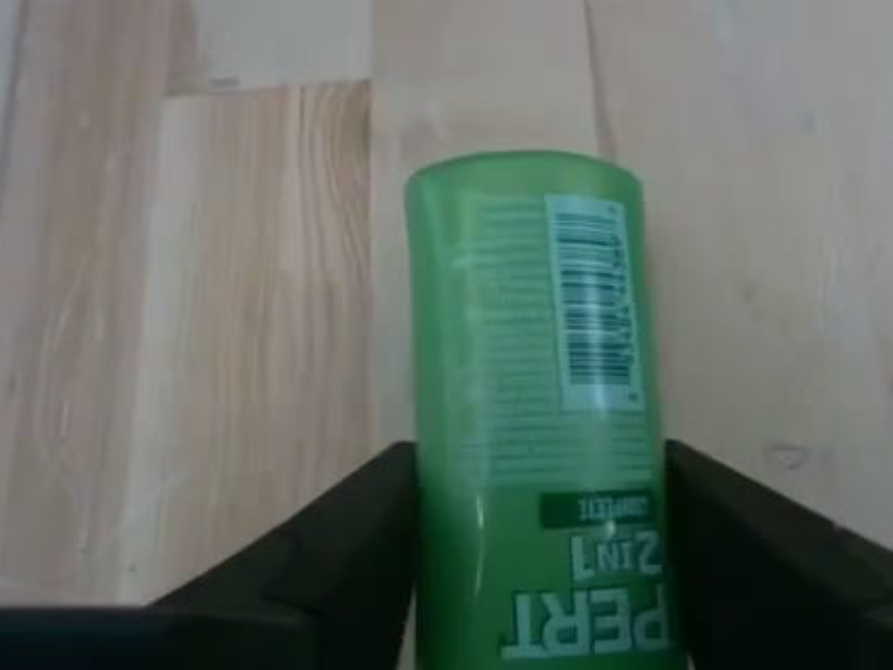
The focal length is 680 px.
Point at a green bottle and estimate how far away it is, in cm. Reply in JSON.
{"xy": [549, 645], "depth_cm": 8.0}
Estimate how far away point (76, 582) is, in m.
0.11
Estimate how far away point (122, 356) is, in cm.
11.8
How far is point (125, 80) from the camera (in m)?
0.13
